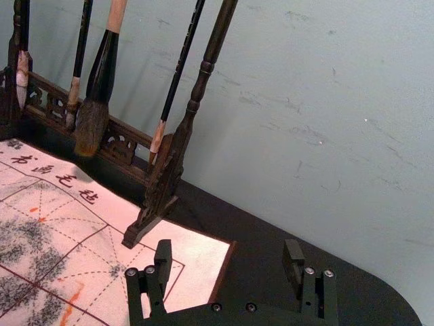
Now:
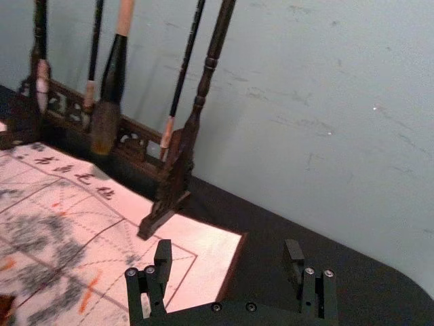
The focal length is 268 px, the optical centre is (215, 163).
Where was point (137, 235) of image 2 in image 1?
[122, 243]
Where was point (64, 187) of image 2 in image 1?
[44, 190]
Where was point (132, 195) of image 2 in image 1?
[117, 199]
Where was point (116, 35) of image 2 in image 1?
[106, 31]
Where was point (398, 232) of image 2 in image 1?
[382, 242]
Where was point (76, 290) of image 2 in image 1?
[55, 306]
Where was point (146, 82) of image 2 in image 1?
[134, 80]
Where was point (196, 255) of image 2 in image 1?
[184, 265]
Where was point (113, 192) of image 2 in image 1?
[97, 196]
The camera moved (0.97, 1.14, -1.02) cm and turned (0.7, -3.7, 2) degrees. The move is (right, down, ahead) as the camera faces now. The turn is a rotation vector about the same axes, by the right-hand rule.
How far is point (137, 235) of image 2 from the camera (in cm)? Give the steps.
In image 1: (122, 243)
Lens distortion: small
With the camera's turn undone = (122, 243) rotated by (-0.7, 3.7, -2) degrees = (144, 248)
Parallax in y = 248 - 235 = 13 px
Pixels from centre = 248 - 163 = 85 px
Depth = (focal length * move down - pixels from centre * move ahead) / parallax = (268 * 1.14 - 85 * (-1.02)) / 13 = (305.52 - (-86.7)) / 13 = 392.22 / 13 = 30.2 cm
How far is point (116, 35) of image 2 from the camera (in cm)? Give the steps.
In image 1: (106, 31)
Lens distortion: small
With the camera's turn undone = (106, 31) rotated by (-0.7, 3.7, -2) degrees = (122, 42)
Parallax in y = 42 - 35 = 7 px, too small to triangulate
Estimated depth ≈ 27.5 cm
